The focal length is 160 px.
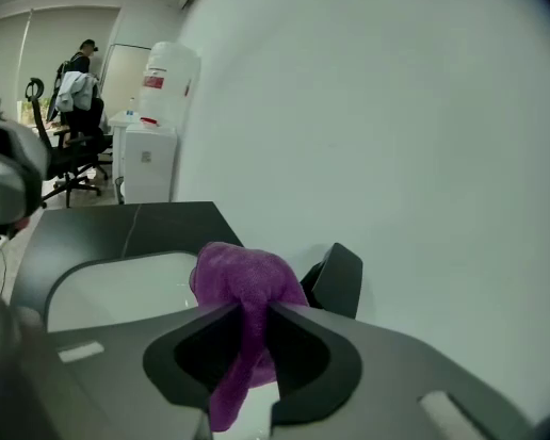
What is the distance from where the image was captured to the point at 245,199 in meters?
0.375

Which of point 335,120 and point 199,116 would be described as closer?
point 335,120

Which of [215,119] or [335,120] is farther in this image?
[215,119]

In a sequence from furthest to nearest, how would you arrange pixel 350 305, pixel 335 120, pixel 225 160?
1. pixel 225 160
2. pixel 335 120
3. pixel 350 305

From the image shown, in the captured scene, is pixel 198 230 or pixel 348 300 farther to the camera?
pixel 198 230

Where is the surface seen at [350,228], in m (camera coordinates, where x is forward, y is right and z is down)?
(0.219, 0.107, 0.012)

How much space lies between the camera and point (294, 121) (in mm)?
263

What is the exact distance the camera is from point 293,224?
0.934ft

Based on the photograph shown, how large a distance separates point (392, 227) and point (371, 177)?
0.070 meters

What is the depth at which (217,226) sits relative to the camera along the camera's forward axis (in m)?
0.414

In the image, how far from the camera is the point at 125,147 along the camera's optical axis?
603mm

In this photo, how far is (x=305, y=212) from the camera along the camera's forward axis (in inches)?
10.51

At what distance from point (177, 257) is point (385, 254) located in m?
0.365

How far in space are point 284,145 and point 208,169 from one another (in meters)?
0.341

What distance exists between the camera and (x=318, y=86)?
224mm

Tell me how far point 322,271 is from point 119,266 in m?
0.342

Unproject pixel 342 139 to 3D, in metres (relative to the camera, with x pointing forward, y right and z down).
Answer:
(0.214, 0.099, -0.117)

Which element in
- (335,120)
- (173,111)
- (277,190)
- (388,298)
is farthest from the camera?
(173,111)

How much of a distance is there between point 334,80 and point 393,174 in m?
0.175

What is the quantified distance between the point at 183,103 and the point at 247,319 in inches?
42.42

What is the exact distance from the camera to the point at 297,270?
285mm

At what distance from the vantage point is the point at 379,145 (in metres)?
0.182

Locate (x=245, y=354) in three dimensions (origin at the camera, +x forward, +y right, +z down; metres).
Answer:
(0.097, -0.020, 0.100)
